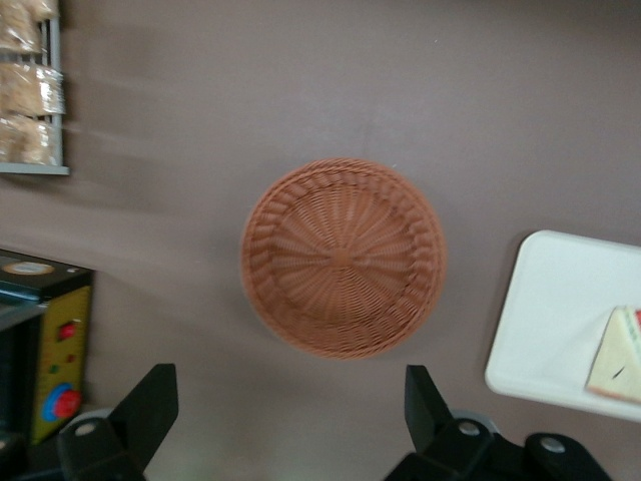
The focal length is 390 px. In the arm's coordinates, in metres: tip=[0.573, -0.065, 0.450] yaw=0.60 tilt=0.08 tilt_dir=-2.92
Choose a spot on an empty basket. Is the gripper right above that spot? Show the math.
Empty basket: pixel (342, 256)
Spot straight below the gripper: (335, 241)
Error right in the picture ≈ 0.009 m
Error up in the picture ≈ -0.023 m
Picture right, in the arm's axes = (cos(yaw), sin(yaw)) = (cos(0.60), sin(0.60)) = (0.825, 0.565)
Picture up, in the arm's axes = (-sin(yaw), cos(yaw)) = (-0.565, 0.825)
Move = error right × picture right + error up × picture up = 0.009 × (0.825, 0.565) + (-0.023) × (-0.565, 0.825) = (0.020, -0.014) m
New position = tip + move = (0.573, -0.065) + (0.020, -0.014) = (0.593, -0.079) m
Length of the move = √(0.020² + (-0.014)²) = 0.024 m
Lined up (within 0.02 m)? 0.024 ≥ 0.02, so no
